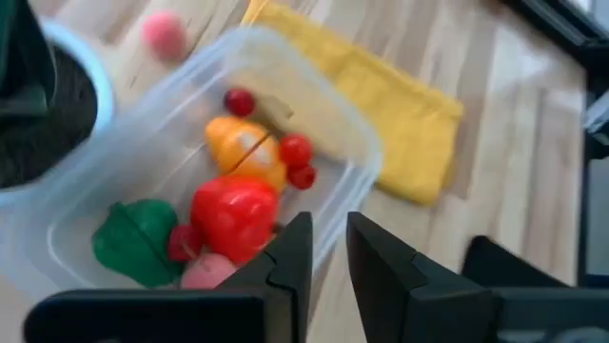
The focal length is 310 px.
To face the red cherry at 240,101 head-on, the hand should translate 2.3in to the left and 1.1in up.
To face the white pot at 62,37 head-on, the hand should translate 5.3in to the left and 2.7in up.
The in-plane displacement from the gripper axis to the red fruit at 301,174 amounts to 0.6in to the left and 1.0in down.
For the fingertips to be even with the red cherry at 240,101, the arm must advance 5.4in.
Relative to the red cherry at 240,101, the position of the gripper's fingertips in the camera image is lower.
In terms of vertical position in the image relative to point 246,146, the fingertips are further down.
